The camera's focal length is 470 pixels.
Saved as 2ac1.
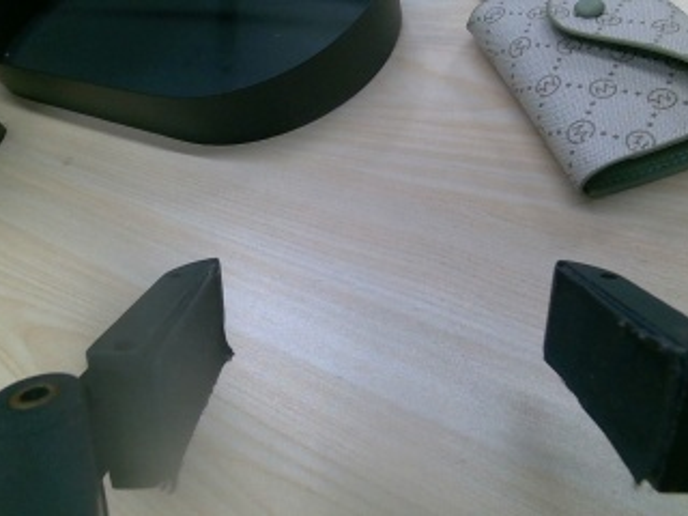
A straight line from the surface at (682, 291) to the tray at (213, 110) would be 18.4 centimeters long.
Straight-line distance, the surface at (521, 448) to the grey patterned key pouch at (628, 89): 12.1 centimeters.
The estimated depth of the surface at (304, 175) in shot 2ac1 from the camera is 19.8 centimeters.
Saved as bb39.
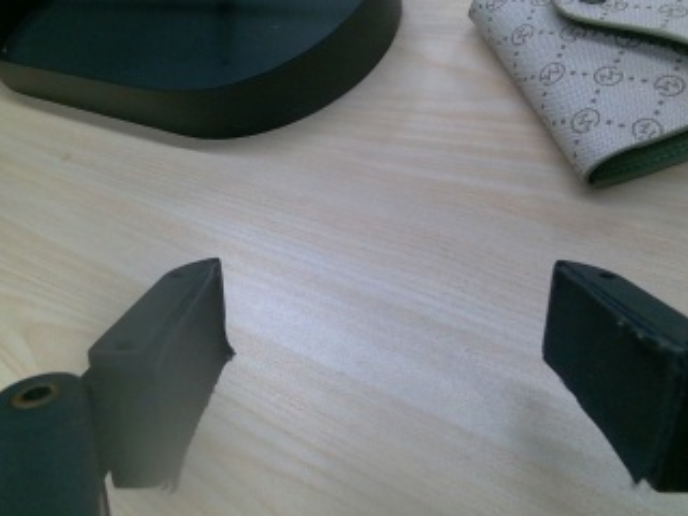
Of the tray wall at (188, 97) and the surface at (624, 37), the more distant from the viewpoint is the tray wall at (188, 97).
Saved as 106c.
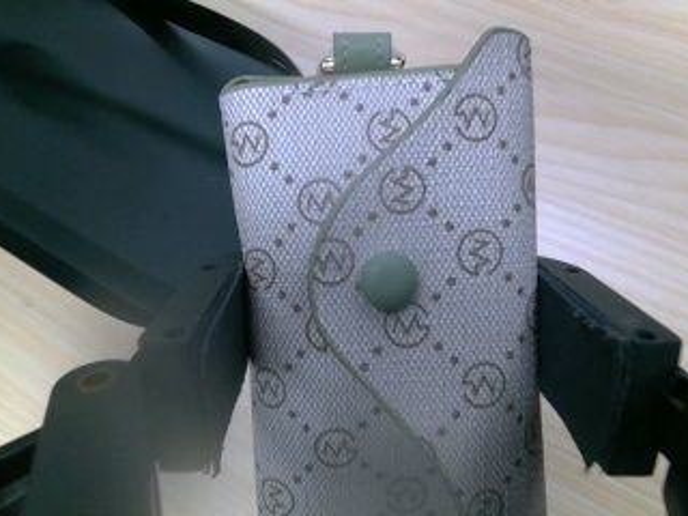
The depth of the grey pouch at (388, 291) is 8.0 centimeters.
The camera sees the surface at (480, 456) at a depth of 8.5 centimeters.
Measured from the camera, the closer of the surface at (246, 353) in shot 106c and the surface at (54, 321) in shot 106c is the surface at (246, 353) in shot 106c.
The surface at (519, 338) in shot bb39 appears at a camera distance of 13.9 centimeters.
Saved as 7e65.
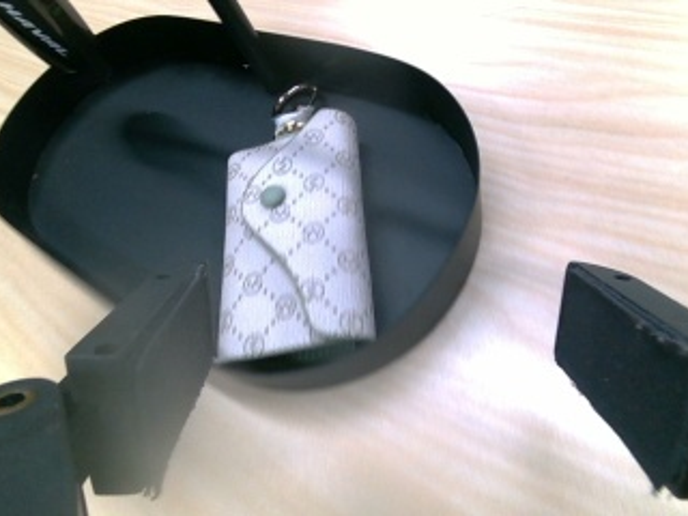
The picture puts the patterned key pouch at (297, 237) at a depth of 18.1 centimeters.
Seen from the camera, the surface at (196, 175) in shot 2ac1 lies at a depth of 21.3 centimeters.
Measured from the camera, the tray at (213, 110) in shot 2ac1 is 20.1 centimeters away.
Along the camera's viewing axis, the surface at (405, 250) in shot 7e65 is 19.1 centimeters out.
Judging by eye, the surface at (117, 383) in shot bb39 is 6.5 centimeters from the camera.
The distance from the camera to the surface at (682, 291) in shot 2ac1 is 13.8 centimeters.
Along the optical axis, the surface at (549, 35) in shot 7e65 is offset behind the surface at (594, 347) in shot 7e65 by 13.7 centimeters.
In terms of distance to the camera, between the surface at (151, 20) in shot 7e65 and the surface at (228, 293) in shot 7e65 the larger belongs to the surface at (151, 20) in shot 7e65.
